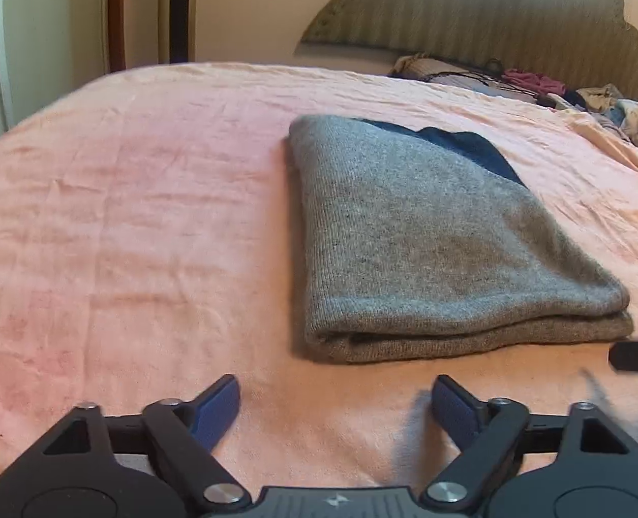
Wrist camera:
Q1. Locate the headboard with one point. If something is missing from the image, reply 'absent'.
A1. <489, 19>

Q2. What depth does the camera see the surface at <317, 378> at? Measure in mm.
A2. About 158 millimetres

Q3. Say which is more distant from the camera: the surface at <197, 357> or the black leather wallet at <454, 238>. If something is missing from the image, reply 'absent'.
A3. absent

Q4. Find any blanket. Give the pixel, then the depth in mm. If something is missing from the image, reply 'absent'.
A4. <435, 240>, 206 millimetres

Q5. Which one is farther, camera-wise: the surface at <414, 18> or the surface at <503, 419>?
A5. The surface at <414, 18>

